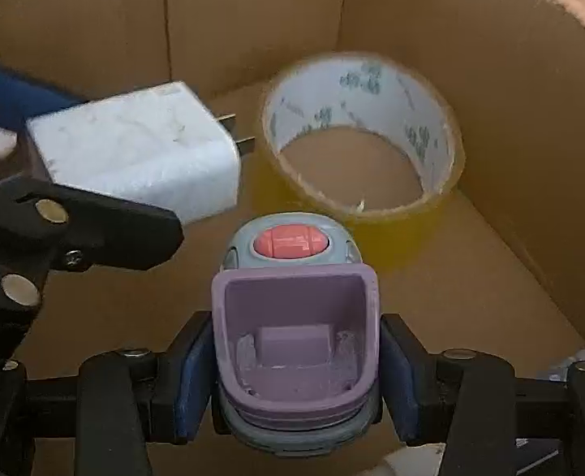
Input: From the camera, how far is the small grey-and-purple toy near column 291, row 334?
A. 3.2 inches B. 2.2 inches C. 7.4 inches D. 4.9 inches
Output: D
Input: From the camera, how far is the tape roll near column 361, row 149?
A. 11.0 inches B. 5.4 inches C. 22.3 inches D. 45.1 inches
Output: A
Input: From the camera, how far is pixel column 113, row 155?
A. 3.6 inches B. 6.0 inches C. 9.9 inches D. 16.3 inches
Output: B
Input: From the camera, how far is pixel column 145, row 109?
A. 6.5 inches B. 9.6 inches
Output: A
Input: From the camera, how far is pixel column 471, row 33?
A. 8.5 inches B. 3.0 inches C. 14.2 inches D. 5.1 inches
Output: A
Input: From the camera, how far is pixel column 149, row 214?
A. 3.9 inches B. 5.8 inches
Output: B
